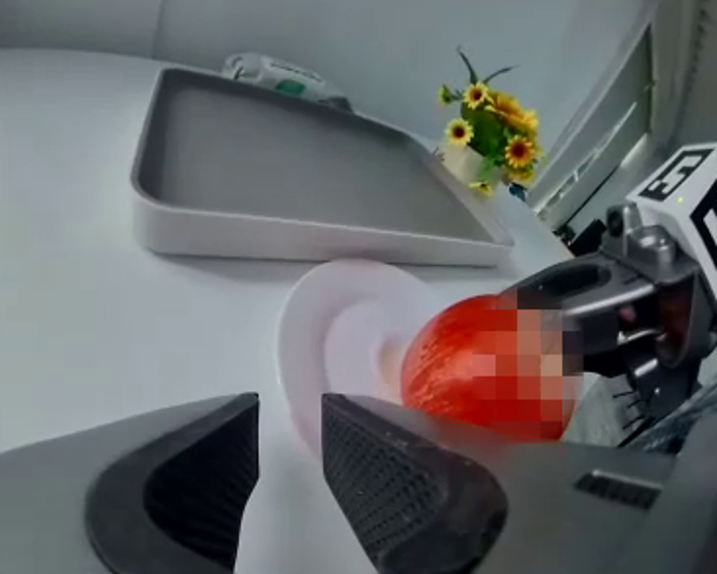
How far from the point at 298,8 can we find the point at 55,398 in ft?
2.231

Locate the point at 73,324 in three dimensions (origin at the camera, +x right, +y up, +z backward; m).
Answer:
(-0.119, -0.019, -0.090)

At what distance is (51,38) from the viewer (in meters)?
0.214

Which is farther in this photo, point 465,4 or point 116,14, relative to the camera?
point 465,4

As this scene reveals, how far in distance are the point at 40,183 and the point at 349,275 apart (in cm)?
21.2

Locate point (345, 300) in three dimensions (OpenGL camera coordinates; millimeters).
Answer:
(-7, -8, -179)

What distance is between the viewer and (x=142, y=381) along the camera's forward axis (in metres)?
0.097

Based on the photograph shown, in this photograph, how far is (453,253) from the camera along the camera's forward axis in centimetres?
27.0

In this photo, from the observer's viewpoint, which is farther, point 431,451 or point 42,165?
point 42,165

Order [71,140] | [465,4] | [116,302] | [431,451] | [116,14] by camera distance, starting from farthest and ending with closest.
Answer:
1. [465,4]
2. [116,14]
3. [71,140]
4. [116,302]
5. [431,451]

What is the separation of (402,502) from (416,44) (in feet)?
2.817

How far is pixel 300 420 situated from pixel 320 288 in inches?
2.92

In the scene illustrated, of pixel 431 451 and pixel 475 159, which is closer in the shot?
pixel 431 451

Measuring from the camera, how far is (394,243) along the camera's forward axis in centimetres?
21.6

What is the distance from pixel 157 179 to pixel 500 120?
405 mm

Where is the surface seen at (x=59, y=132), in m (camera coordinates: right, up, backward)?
(-0.230, 0.121, -0.138)

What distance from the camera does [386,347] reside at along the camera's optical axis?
176mm

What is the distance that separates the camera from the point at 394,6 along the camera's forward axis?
50.5 cm

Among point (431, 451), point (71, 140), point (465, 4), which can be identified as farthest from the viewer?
point (465, 4)

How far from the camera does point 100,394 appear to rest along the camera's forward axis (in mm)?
84

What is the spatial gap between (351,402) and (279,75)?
1.258 feet

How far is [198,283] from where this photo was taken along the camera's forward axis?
0.455ft

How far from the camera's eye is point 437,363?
0.123 m
